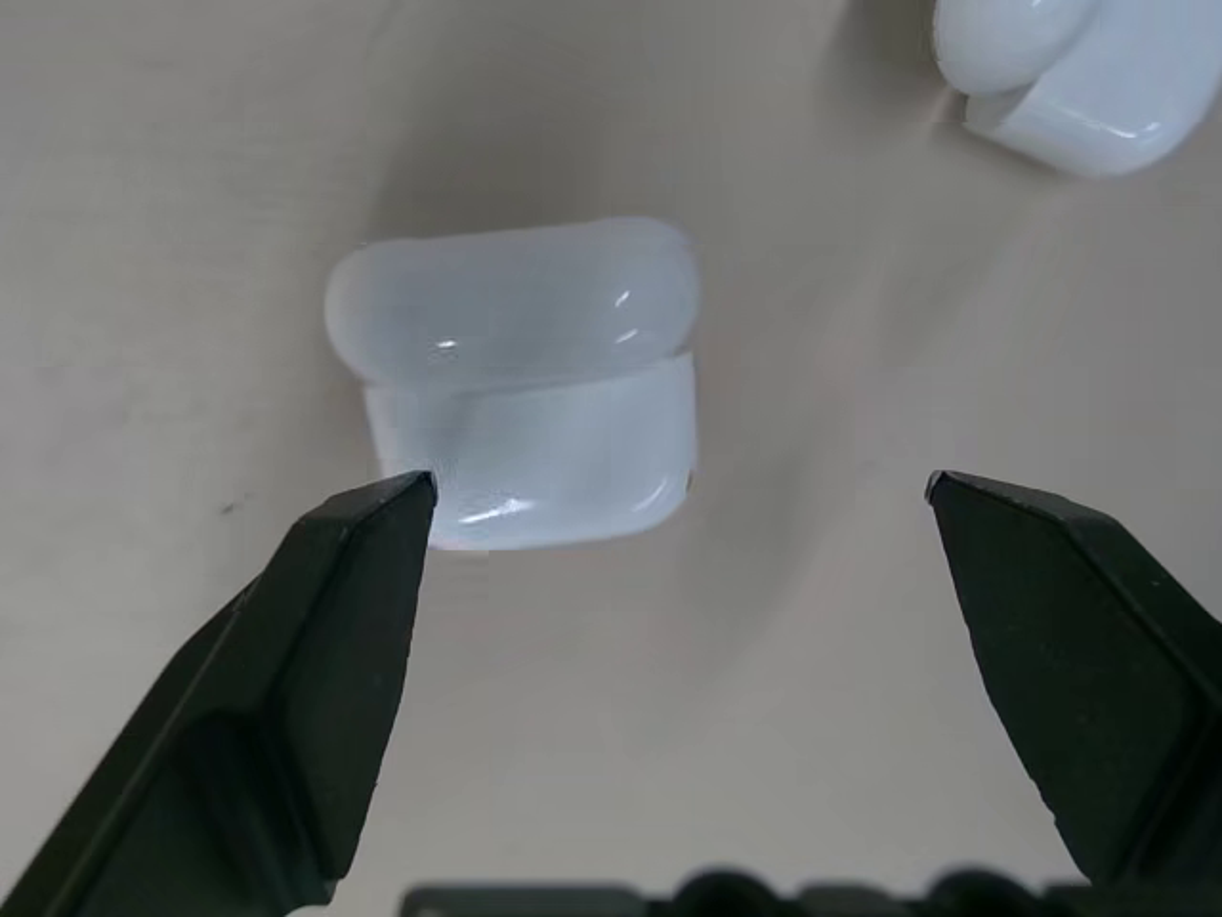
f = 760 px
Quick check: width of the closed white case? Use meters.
0.046 m
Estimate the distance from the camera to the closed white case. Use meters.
0.100 m
